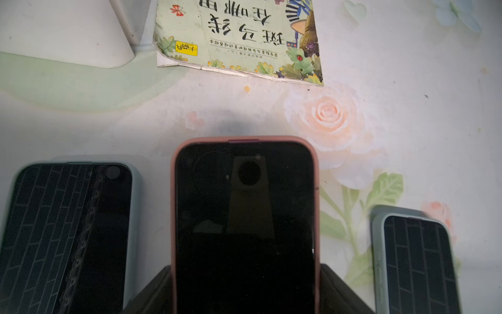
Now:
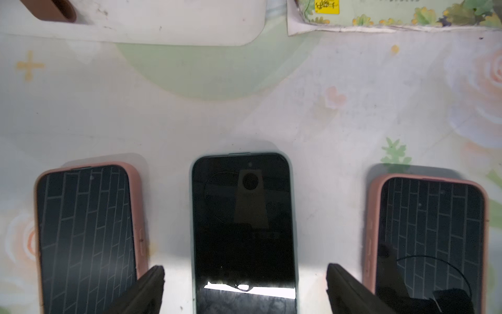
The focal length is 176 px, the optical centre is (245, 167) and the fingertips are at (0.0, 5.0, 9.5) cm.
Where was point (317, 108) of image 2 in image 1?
[177, 128]
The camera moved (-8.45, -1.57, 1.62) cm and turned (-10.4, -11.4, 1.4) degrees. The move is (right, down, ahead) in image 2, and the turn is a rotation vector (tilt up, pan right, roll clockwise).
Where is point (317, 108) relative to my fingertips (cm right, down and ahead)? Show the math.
Match in image 1: (177, 128)
Lens distortion: small
Without the rotation = (177, 128) rotated by (10.4, 11.4, -1.4) degrees = (211, 97)
Shift in x = 211 - 317 = -106 px
Pixels from centre = 211 - 245 = -34 px
Depth = (focal length * move right - pixels from centre * move ahead) / shift = (176 * (-8.45) - (-34) * 1.62) / (-106) = (-1487.2 - (-55.08)) / (-106) = -1432.12 / (-106) = 13.5 cm
Right of the camera ~ 5.6 cm
Down from the camera ~ -4.3 cm
From the fingertips = (right, down, depth) - fingertips = (5.6, -4.3, 13.5) - (0.0, 5.0, 9.5) = (5.6, -9.3, 4.0) cm
Between the fingers? no
